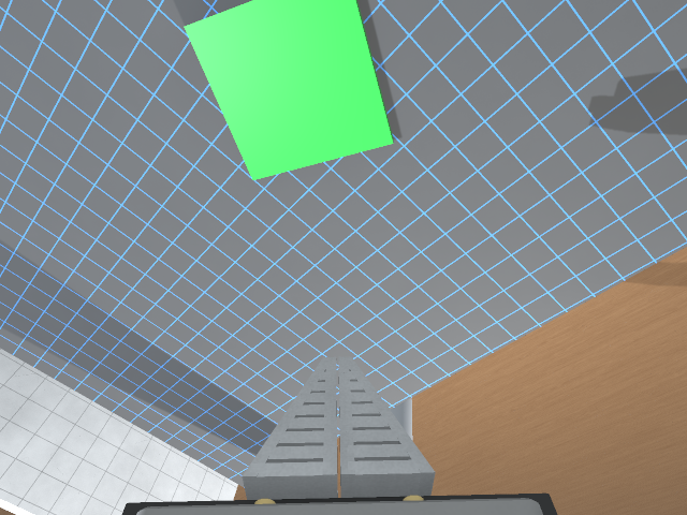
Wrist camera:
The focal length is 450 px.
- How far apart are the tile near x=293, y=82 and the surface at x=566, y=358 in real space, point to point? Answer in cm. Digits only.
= 152.5
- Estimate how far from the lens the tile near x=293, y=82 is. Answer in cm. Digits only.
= 29.8
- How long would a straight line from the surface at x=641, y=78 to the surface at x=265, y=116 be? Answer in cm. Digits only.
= 24.4
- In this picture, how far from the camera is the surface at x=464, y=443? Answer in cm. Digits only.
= 183.6
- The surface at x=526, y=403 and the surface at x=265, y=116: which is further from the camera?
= surface at x=526, y=403
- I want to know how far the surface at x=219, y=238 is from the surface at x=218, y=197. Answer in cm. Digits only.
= 4.0
